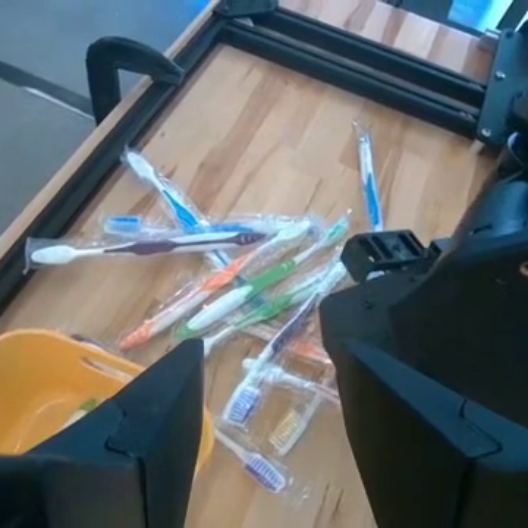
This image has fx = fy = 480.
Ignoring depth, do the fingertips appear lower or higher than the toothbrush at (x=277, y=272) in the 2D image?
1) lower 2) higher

1)

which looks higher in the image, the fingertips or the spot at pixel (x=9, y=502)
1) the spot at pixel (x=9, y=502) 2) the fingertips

2)

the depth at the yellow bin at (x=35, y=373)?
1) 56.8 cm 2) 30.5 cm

2)

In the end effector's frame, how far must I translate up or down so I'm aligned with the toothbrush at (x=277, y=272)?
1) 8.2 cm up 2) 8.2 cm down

2)

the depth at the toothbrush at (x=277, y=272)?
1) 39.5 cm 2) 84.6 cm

1)

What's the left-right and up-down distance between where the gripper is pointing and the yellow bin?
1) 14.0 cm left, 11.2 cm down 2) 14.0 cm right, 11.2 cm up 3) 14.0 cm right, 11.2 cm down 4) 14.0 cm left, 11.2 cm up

1)

